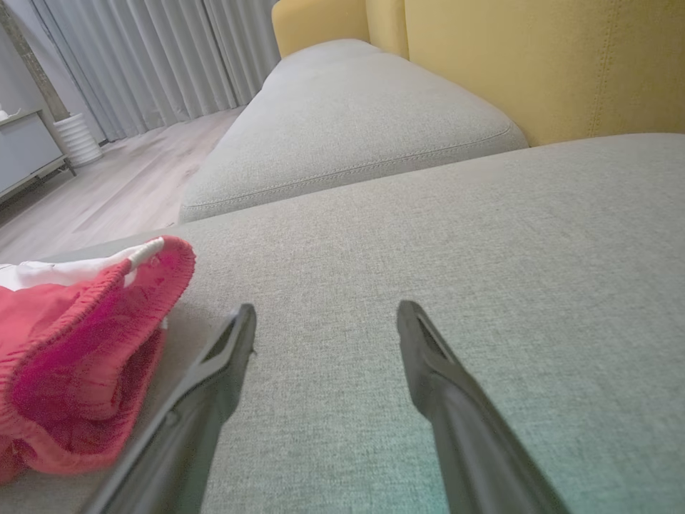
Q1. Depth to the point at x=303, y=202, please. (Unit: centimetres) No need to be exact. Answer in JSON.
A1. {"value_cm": 34}

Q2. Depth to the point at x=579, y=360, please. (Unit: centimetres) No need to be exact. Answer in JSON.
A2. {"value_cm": 14}

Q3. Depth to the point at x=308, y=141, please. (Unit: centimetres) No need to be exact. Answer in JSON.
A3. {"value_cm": 57}

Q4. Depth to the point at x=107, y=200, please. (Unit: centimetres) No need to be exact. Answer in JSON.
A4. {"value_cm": 184}

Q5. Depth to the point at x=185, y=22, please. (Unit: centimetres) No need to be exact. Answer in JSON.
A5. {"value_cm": 306}

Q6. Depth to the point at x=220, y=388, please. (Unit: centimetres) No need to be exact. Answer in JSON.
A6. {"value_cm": 8}

